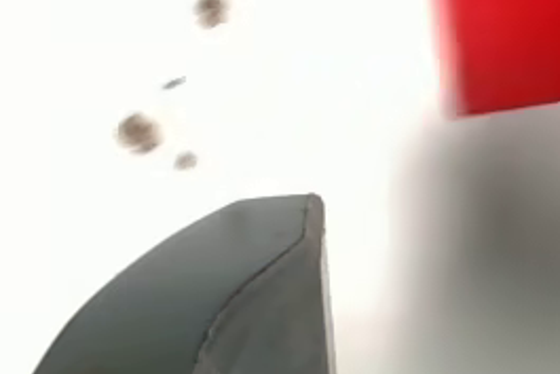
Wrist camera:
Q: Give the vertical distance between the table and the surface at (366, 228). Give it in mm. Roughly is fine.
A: 0
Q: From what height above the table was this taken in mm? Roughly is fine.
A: 210
